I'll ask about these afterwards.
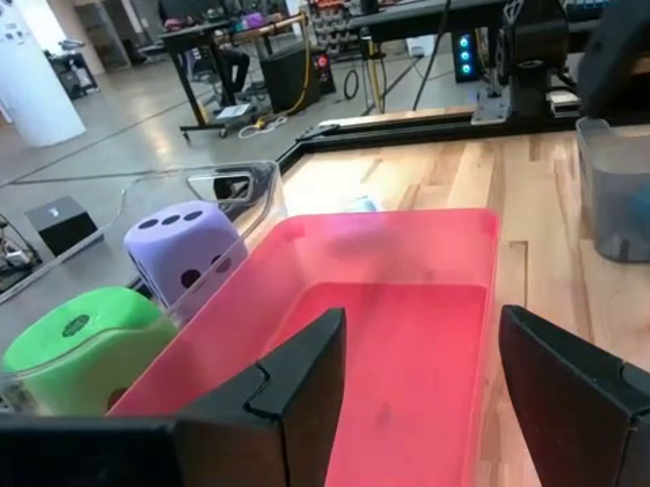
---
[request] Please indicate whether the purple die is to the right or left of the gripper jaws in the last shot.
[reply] left
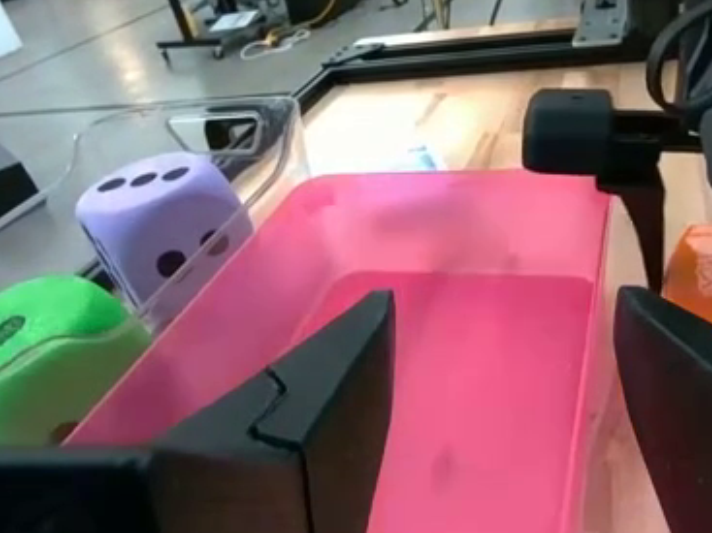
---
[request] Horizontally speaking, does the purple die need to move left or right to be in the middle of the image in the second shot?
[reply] right
